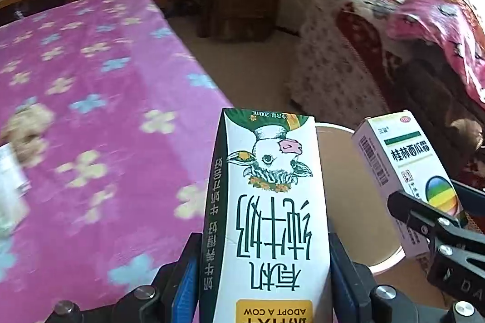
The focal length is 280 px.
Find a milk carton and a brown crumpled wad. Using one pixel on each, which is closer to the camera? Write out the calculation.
Milk carton: pixel (269, 233), depth ≈ 10.0 cm
Brown crumpled wad: pixel (28, 132), depth ≈ 19.8 cm
Compare the depths: 10.0 < 19.8
Answer: milk carton
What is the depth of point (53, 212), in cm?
18.7
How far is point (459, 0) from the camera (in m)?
0.467
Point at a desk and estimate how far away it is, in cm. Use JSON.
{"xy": [80, 61], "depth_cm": 32.5}
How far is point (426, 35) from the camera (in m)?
0.478
